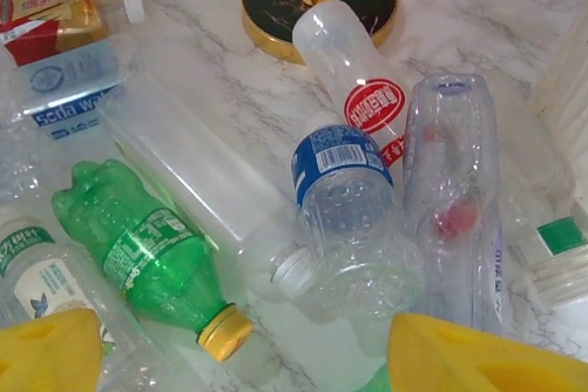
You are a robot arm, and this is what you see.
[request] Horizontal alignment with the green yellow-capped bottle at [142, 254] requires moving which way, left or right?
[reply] Left.
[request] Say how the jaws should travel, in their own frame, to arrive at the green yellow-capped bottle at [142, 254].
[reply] 6.1 cm to the left, 9.5 cm down and 15.5 cm forward.
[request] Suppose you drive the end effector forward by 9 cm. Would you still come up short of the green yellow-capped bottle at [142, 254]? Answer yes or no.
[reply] Yes.
